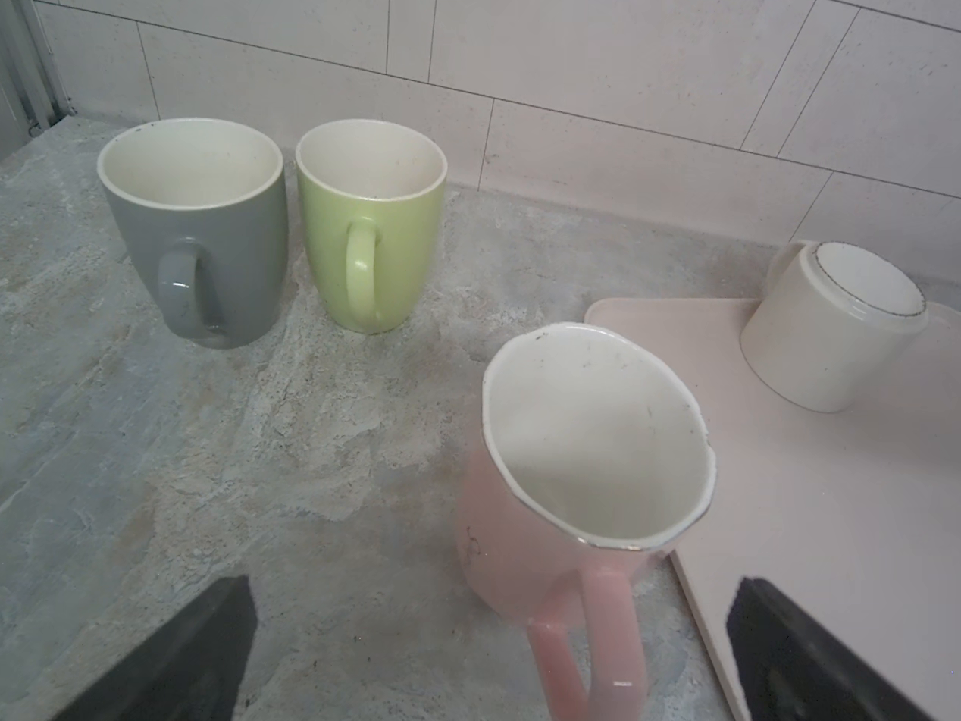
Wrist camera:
1. In the photo, is the grey mug at column 198, row 239 further right or further left than the green mug at column 374, row 230?
left
2. Does a forward move of 100 mm take the gripper's fingertips past the grey mug at column 198, row 239?
no
3. Would the gripper's fingertips be short of the green mug at column 374, row 230 after a 70 mm push forward?
yes
